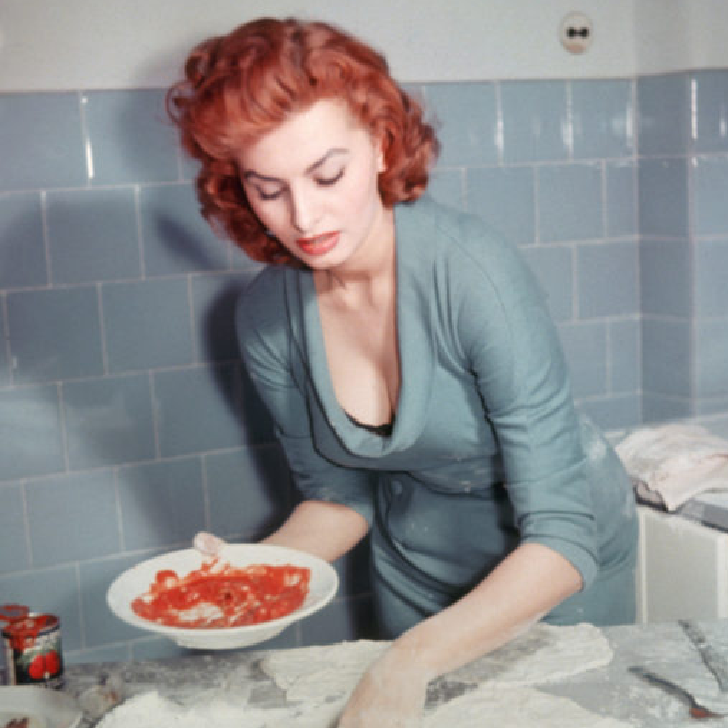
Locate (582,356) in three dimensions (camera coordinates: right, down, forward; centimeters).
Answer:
(50, -2, 277)

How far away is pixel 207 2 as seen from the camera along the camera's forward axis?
2.37m

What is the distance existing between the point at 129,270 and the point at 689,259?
1207 mm

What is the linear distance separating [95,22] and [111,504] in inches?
36.6

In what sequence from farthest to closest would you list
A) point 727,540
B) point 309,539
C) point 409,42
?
1. point 409,42
2. point 727,540
3. point 309,539

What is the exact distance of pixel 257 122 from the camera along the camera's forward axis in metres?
1.42

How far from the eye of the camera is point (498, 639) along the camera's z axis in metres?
1.45

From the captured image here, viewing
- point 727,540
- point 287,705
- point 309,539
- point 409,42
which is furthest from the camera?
point 409,42

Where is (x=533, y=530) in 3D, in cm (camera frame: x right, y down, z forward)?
(21, 21, 150)

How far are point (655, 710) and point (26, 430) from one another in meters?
1.45

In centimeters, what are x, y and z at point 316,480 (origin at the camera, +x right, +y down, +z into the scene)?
(-7, 18, 183)

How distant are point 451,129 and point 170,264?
0.67m

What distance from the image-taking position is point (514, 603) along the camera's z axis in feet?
4.74

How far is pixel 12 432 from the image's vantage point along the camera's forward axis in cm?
234

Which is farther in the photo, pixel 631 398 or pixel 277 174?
pixel 631 398

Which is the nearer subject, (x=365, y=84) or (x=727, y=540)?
(x=365, y=84)

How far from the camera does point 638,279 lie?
9.18ft

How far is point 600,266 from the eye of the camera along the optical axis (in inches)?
109

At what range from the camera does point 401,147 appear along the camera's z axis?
1.55 meters

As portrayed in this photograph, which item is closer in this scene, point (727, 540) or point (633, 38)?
point (727, 540)

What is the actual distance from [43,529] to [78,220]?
1.99 feet

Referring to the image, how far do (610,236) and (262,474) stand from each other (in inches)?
37.8

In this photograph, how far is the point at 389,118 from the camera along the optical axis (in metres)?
1.52
